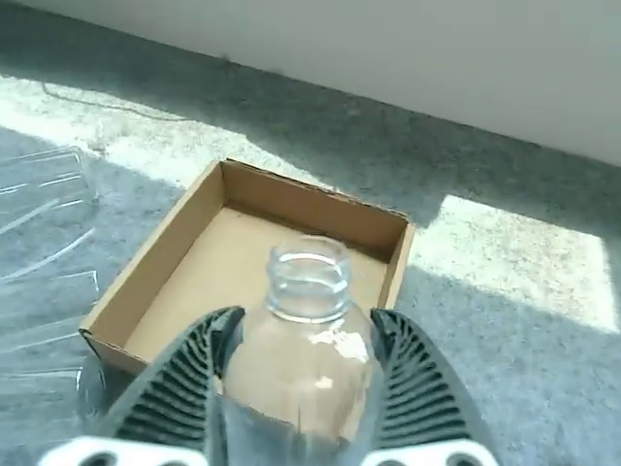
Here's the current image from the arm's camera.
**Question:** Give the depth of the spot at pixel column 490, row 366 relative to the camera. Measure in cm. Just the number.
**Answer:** 28.4

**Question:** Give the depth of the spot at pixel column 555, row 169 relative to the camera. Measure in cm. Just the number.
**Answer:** 41.7

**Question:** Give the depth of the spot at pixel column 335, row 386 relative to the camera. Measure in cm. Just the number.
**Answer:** 9.7

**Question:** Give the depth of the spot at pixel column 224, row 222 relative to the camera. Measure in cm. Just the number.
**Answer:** 33.2

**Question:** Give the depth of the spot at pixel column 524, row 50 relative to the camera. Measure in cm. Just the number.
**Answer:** 38.1

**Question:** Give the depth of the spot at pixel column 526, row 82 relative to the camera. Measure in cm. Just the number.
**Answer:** 40.1

